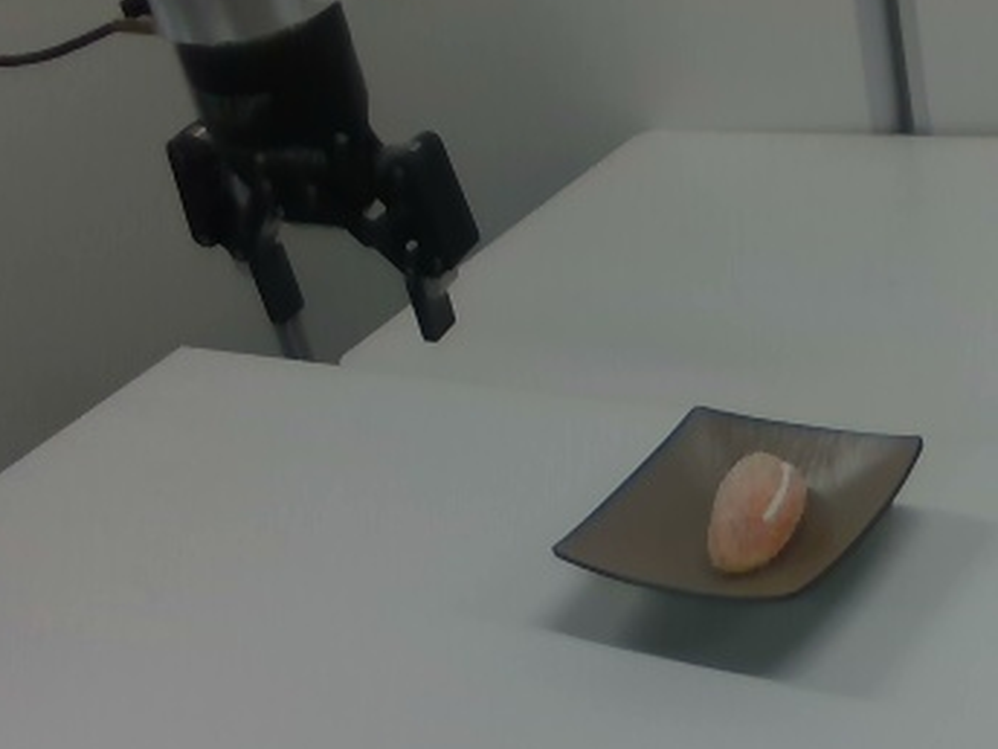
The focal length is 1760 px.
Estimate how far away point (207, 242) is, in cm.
88.0
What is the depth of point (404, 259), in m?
0.84
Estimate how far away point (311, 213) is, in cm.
84.2
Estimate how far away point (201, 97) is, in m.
0.79
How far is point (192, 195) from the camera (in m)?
0.86
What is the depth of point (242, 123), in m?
0.79
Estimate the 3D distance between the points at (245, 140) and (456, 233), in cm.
10.4
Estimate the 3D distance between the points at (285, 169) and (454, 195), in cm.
8.1
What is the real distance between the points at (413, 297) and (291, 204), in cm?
7.2
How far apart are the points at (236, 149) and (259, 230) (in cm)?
6.4
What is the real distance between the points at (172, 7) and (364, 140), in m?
0.10
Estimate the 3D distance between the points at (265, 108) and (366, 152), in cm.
5.4
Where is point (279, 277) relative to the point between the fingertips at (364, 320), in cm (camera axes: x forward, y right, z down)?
0.3, -4.3, -2.2
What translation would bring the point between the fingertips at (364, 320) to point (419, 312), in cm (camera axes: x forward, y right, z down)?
-3.6, 3.5, 0.0
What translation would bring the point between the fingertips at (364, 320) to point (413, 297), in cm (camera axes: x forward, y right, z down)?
-4.1, 3.3, -0.7
